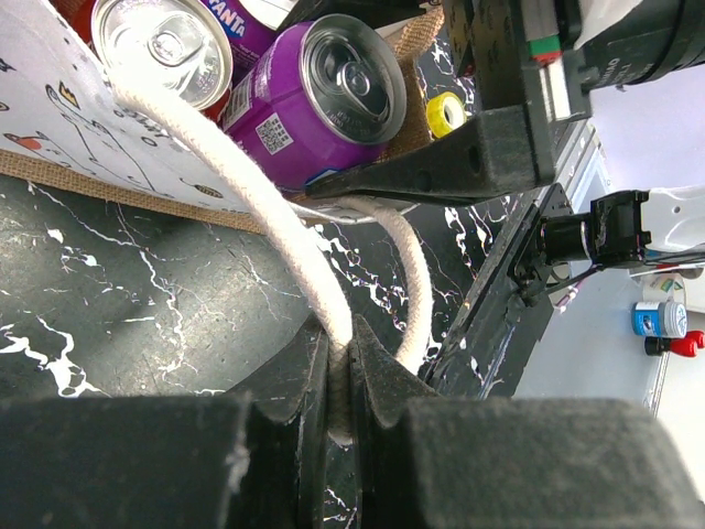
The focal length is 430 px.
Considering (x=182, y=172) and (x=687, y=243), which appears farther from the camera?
(x=687, y=243)

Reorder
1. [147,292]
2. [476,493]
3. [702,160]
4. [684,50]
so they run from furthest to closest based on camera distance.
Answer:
1. [702,160]
2. [147,292]
3. [684,50]
4. [476,493]

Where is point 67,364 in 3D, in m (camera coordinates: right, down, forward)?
(-0.155, 0.054, 0.239)

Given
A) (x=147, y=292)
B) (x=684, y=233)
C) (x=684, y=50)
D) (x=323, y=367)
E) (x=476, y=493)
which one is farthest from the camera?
(x=684, y=233)

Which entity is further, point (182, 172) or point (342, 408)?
point (182, 172)

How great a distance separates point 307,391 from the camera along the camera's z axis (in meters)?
0.081

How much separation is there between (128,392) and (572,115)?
26.5 centimetres

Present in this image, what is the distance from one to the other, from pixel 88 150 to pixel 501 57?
0.166 m

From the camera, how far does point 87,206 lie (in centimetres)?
25.1

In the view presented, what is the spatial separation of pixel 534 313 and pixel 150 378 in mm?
482

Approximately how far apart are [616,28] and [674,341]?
891 millimetres

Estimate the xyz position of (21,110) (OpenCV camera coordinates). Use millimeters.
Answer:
(-129, -62, 170)

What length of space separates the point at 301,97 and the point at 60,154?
130 millimetres

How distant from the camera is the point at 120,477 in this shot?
31mm

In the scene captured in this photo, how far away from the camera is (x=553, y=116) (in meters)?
0.112

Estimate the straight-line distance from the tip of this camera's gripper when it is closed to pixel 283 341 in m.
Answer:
0.188

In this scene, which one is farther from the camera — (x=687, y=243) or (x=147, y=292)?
(x=687, y=243)

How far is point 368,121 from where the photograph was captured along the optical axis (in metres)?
0.178

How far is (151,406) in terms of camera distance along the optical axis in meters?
0.034

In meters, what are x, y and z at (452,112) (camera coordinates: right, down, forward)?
(0.115, -0.165, 0.461)

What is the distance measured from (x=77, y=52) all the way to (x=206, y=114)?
7.9 centimetres

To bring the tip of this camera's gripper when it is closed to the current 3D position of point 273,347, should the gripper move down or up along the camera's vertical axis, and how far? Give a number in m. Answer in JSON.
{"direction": "down", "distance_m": 0.041}

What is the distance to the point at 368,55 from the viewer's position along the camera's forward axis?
0.596ft

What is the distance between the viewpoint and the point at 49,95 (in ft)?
0.485

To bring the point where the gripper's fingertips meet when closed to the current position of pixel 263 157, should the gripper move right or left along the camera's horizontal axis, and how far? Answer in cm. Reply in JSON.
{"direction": "left", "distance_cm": 3.4}

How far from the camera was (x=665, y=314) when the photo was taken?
30.20 inches

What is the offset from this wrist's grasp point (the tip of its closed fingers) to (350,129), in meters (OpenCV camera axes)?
(0.004, -0.074, 0.023)
